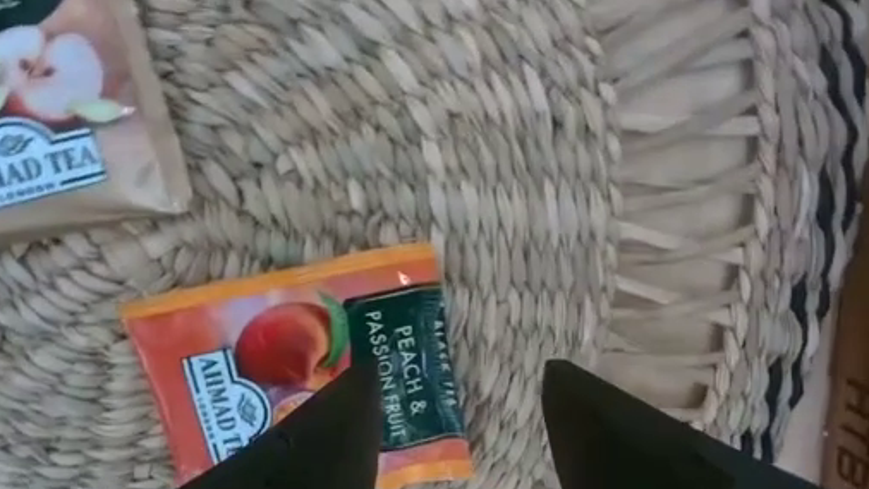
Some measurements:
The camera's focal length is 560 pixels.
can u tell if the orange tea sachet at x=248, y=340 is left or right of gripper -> left
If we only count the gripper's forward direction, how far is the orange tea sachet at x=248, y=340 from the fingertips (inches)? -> around 0.9 inches
